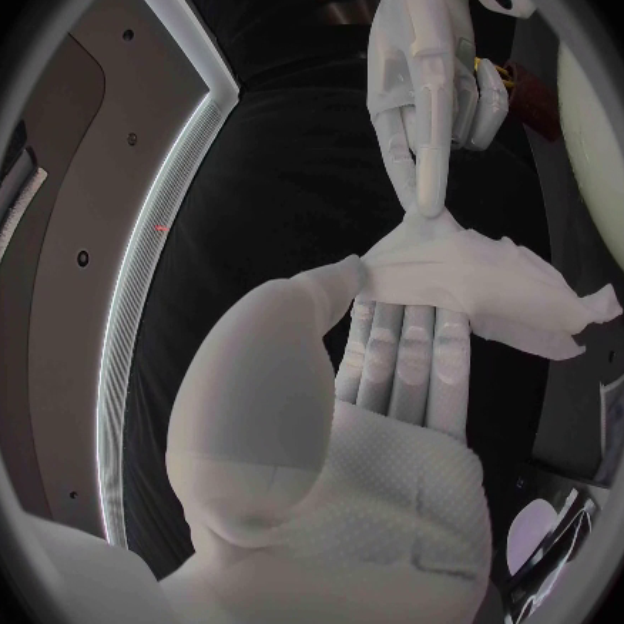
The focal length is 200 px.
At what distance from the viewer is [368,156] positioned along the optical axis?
64.2 centimetres

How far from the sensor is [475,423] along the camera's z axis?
402mm

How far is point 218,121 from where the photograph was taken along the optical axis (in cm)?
103.0

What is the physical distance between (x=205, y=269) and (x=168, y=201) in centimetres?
57.8

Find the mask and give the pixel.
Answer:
[482, 289]

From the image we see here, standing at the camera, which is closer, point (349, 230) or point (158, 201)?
point (349, 230)

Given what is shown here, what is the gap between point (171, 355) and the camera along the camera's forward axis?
803 millimetres

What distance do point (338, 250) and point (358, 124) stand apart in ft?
1.689

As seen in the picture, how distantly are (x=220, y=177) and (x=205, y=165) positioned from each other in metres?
0.237

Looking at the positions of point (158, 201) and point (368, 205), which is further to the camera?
point (158, 201)

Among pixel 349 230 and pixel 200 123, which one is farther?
pixel 200 123

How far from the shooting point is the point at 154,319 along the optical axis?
0.895 metres

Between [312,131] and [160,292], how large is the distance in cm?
106.0

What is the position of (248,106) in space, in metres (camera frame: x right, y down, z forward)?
(-0.438, -1.128, 1.003)

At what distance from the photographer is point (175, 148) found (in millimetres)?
869

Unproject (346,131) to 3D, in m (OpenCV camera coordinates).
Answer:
(0.149, -0.627, 0.696)

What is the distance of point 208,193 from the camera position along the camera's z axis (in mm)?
923

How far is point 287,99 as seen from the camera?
2.874ft
